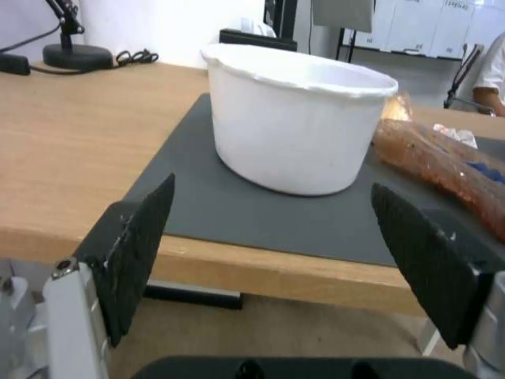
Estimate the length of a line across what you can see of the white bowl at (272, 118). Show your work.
Actual size ≈ 17.4 cm
Edge pixels: (211, 106), (370, 138)
Apparent size = √((370 - 211)² + (138 - 106)²) = 162 px
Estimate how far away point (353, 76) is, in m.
0.351
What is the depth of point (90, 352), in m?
0.058
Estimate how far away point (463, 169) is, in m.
0.294
